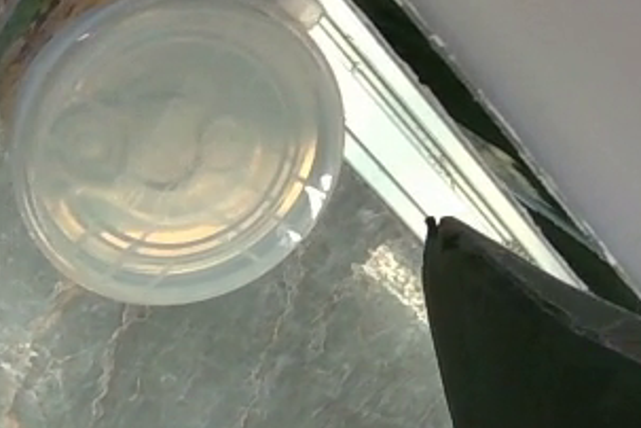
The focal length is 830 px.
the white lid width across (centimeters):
6.4
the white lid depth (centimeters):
15.8
